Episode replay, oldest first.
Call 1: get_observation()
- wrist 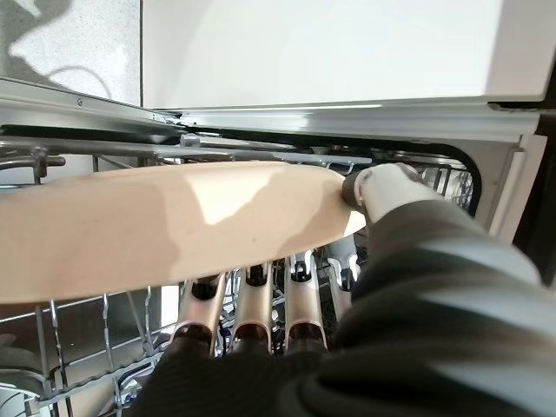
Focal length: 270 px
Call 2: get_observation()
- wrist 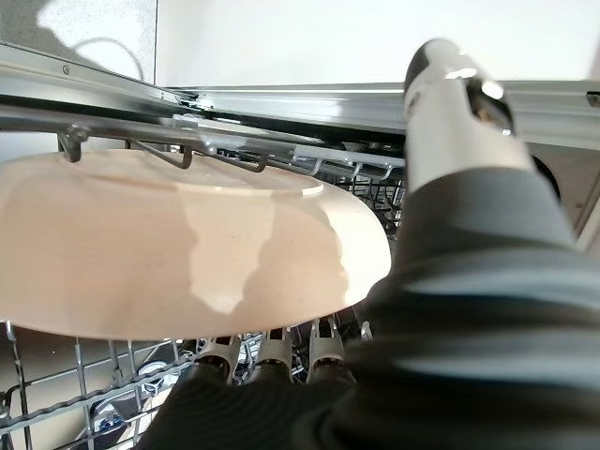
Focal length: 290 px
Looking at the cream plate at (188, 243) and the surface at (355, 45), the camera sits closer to the cream plate at (188, 243).
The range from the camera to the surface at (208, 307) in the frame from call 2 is 6.4 centimetres.
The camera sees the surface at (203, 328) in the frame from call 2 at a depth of 6.4 centimetres.
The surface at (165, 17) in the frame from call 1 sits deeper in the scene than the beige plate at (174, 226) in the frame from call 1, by 38.6 centimetres.
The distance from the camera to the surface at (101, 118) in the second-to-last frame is 35.0 centimetres.
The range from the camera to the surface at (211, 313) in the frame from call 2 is 6.4 centimetres.
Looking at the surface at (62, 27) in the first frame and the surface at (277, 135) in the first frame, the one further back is the surface at (62, 27) in the first frame.
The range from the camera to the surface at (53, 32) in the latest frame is 50.9 centimetres.
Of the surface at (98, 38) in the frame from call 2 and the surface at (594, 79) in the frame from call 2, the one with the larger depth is the surface at (98, 38) in the frame from call 2.
